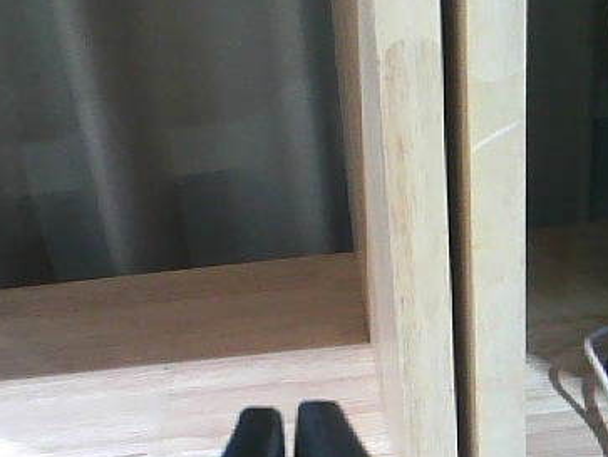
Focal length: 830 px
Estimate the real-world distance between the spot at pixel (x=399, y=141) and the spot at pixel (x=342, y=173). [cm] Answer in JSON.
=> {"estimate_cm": 39.9}
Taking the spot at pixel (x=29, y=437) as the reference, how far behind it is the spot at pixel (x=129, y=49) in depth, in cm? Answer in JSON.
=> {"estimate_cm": 18.7}
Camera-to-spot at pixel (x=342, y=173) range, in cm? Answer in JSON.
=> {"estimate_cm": 64.0}
